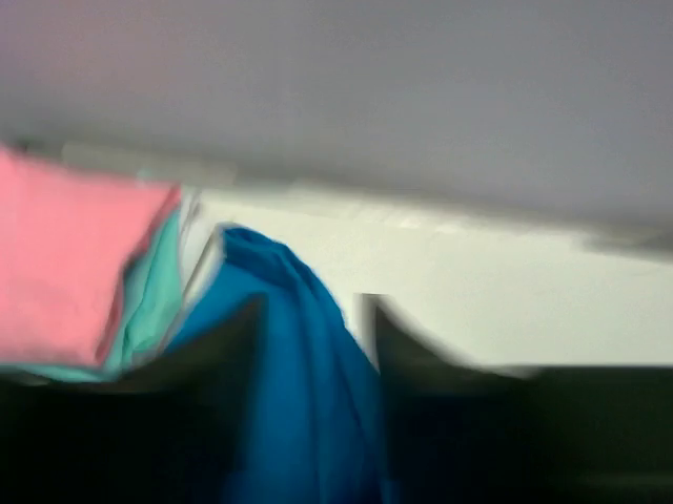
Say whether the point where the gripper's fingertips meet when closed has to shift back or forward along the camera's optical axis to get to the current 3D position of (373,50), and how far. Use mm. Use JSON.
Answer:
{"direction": "forward", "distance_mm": 201}

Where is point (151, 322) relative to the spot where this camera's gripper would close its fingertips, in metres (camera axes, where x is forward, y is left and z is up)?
(0.249, 0.166, -0.048)

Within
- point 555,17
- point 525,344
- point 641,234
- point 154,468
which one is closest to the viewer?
point 154,468

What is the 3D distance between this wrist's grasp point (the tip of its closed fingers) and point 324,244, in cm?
36.6

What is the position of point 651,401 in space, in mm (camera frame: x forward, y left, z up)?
(33, -26, -12)

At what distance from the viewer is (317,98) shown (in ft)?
1.322

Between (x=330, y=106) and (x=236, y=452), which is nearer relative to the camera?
(x=236, y=452)

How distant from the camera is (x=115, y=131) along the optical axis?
1.580 feet

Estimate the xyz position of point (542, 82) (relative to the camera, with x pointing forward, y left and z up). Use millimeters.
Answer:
(357, -187, 152)

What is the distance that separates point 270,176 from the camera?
52.2 centimetres

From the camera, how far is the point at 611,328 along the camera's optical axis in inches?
19.16

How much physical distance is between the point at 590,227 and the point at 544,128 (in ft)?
0.668

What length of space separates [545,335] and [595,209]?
16.9 centimetres

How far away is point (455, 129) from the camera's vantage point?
41.6cm

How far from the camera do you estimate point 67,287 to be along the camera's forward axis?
1.191 ft

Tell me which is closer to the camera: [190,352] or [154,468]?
[154,468]

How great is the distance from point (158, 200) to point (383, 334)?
0.408m

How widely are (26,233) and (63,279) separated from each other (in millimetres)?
71

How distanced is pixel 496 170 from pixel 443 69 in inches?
5.92

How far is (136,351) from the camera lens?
386 millimetres

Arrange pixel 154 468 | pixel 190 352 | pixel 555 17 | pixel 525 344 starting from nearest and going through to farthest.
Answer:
1. pixel 154 468
2. pixel 190 352
3. pixel 555 17
4. pixel 525 344

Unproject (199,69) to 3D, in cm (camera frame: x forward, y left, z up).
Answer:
(38.9, 12.3, 17.7)

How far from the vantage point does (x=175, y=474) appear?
0.219 ft

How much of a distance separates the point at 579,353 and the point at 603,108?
0.268 meters

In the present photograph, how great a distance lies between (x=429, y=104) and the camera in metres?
0.393

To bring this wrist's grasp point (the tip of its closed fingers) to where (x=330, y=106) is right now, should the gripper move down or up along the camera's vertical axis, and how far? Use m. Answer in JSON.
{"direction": "up", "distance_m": 0.166}

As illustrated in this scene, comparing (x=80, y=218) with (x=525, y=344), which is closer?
(x=80, y=218)
